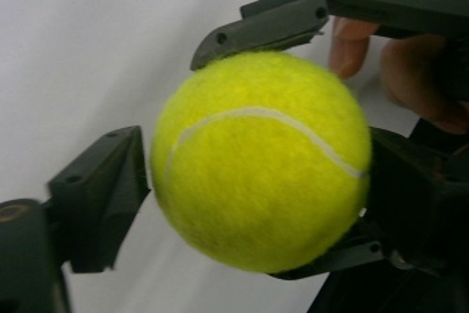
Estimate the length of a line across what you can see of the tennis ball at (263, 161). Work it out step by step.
True size ~ 6.3 cm
Endpoints: (157, 125), (364, 195)
Size in the image = sqrt((364 - 157)**2 + (195 - 125)**2) = 219 px
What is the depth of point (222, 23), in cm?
17.2
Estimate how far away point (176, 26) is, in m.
0.166
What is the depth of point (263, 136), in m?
0.072
